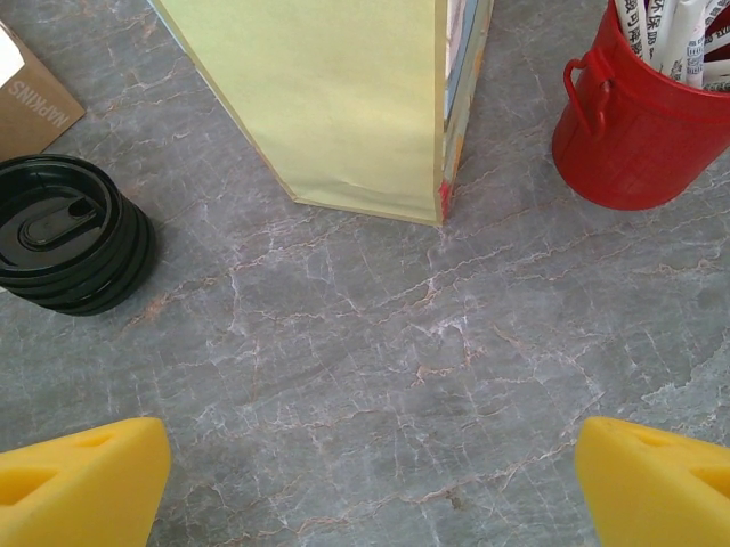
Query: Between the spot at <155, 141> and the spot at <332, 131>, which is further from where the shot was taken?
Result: the spot at <155, 141>
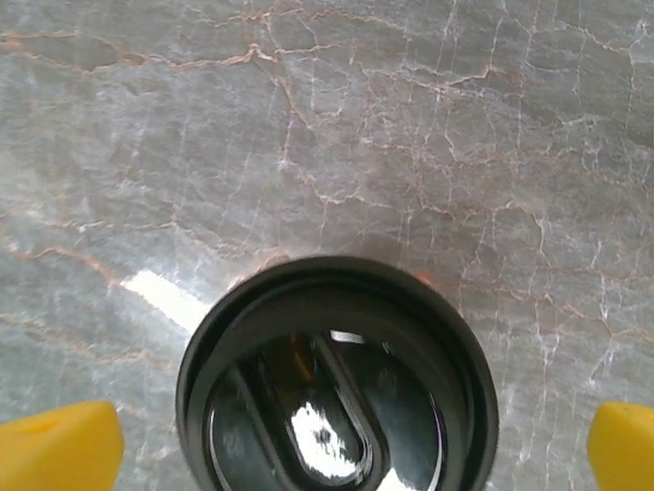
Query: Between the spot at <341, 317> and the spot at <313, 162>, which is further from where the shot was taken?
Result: the spot at <313, 162>
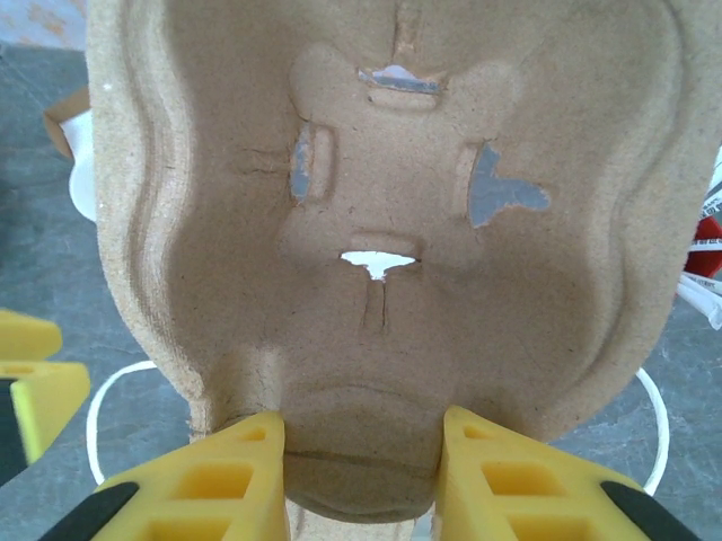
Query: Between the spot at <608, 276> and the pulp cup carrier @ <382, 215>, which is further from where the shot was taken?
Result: the pulp cup carrier @ <382, 215>
